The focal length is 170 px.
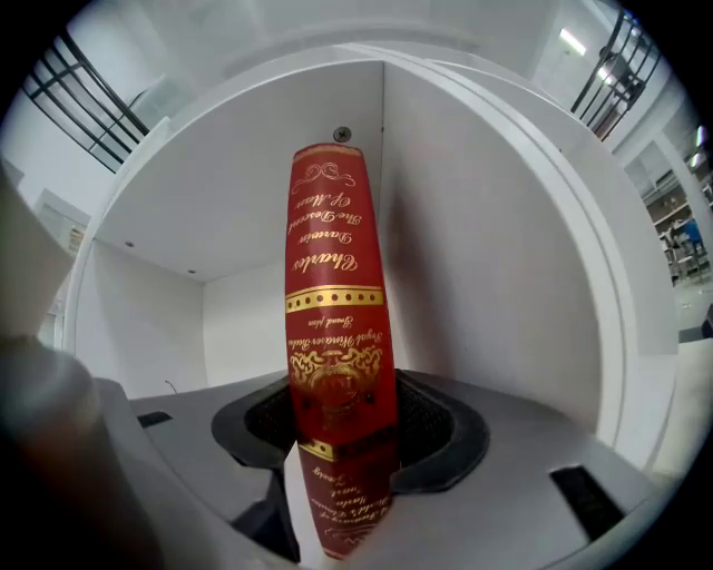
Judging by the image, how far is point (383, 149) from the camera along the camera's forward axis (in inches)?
4.93

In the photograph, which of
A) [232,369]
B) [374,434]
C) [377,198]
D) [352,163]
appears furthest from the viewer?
[232,369]

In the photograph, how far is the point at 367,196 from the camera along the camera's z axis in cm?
8.5

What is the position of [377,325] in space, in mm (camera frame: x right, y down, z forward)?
(10, 18, 73)

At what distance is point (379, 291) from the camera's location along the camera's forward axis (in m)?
0.078

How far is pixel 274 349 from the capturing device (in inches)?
9.66

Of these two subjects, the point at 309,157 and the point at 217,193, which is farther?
the point at 217,193

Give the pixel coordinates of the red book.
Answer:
[333, 291]

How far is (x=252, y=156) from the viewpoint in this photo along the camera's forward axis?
0.106 meters

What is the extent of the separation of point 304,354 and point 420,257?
10.0 centimetres

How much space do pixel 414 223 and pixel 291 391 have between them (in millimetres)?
127

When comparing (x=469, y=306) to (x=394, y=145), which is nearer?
(x=469, y=306)

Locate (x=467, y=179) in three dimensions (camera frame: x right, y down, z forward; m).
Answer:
(0.043, -0.040, 0.051)

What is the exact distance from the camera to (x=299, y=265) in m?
0.073

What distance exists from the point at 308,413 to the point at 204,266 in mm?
314

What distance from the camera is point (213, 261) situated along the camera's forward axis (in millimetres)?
230

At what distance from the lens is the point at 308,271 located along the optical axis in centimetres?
7.1
